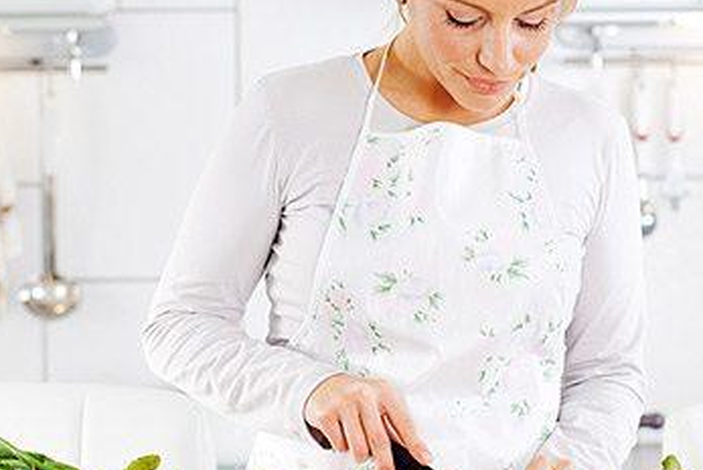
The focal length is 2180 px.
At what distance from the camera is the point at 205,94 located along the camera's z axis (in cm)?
350

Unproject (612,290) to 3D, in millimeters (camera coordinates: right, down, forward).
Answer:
(277, 59, 2298)

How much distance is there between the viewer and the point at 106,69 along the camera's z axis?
350 centimetres

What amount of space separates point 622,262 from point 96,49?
4.65 ft

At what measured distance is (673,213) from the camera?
3541 mm

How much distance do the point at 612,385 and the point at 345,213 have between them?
0.34 meters

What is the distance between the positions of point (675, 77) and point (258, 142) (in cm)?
144

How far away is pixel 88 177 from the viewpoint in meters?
3.52

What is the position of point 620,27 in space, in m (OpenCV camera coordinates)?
(0.44, -0.34, 3.52)

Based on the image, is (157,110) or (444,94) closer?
(444,94)

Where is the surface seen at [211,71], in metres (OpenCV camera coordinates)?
(-0.22, -0.26, 3.49)

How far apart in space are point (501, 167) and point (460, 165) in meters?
0.04

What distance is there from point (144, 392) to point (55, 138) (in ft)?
3.62

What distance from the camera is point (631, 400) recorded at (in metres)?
2.28

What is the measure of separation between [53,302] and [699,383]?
1056 mm

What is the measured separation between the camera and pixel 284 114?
7.42ft

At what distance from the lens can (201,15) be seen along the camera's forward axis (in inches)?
137

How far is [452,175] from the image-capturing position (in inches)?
89.6

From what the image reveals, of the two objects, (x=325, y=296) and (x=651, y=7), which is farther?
(x=651, y=7)

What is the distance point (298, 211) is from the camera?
227 cm

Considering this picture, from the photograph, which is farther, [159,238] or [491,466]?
[159,238]
